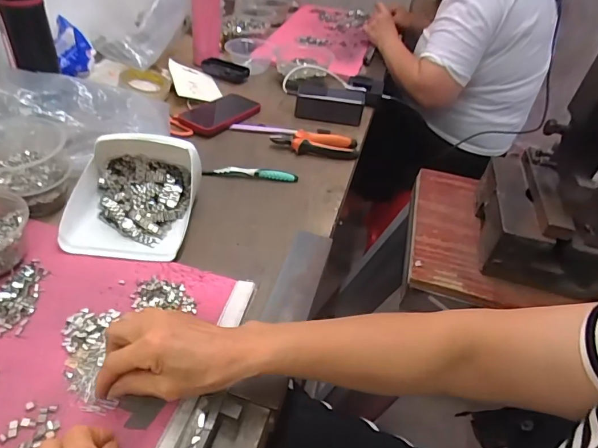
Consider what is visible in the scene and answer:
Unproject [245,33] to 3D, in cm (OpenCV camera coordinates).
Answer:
(-13.8, -48.2, 106.9)

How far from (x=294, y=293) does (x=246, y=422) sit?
0.156 m

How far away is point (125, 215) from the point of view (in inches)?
20.72

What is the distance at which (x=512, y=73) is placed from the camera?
1027mm

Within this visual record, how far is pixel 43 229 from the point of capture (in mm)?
508

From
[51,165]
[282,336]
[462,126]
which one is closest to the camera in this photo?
[282,336]

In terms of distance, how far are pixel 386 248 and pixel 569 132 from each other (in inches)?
16.12

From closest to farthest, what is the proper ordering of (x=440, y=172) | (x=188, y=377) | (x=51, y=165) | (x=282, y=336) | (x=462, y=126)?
(x=188, y=377) < (x=282, y=336) < (x=51, y=165) < (x=440, y=172) < (x=462, y=126)

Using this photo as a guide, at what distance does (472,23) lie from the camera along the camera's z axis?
0.920 m

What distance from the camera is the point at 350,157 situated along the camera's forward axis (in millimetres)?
737

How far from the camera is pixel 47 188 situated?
0.519 meters

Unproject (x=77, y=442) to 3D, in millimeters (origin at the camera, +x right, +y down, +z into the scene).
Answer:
(-151, 150, 279)

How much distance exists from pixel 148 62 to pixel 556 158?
737 mm

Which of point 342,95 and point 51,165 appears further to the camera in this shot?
point 342,95

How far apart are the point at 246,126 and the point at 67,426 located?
0.560 meters

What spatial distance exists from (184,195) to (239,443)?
336 millimetres

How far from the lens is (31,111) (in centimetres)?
57.5

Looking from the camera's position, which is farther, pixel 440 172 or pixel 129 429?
pixel 440 172

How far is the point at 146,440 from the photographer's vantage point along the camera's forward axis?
1.142 ft

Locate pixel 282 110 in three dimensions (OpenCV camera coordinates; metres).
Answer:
(-0.035, -0.228, 0.854)

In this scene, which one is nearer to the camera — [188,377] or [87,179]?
[188,377]

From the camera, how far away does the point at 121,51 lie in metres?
0.847

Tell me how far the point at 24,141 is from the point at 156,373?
422 millimetres
